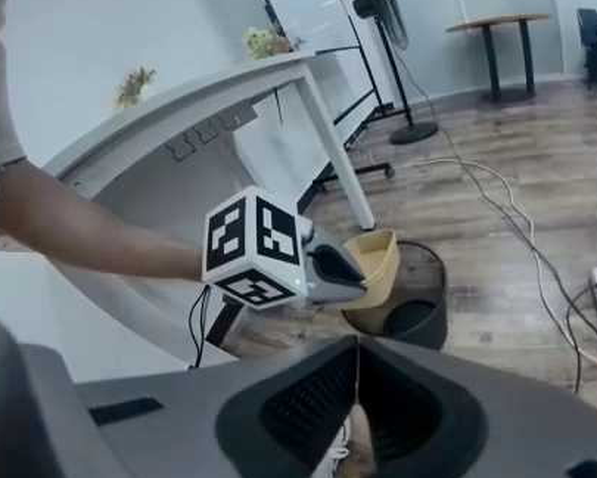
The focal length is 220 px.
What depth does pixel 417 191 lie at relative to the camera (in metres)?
0.984

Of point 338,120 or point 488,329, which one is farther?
point 338,120

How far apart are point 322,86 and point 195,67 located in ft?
3.689

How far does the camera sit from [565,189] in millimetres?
458

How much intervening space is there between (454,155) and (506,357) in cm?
112.6

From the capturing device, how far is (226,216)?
0.194 meters

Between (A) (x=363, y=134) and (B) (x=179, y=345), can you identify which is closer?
(B) (x=179, y=345)

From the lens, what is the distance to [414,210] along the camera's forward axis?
0.902 m

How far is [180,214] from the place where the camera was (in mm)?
921

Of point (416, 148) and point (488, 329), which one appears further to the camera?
point (416, 148)

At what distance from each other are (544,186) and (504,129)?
28.57 inches

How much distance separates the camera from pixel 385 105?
2.439 meters

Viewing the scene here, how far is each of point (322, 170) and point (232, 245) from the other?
5.184ft

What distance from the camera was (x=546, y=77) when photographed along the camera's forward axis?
1101 mm

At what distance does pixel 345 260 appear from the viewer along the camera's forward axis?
287 millimetres

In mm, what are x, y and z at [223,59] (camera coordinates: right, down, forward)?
(-458, -930, 1019)

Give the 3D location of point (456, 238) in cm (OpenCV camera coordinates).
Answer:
(56.6, 0.2, 67.1)

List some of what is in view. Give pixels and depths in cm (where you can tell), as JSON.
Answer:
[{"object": "container", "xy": [376, 263]}, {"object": "bin", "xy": [412, 319], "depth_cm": 56.9}]
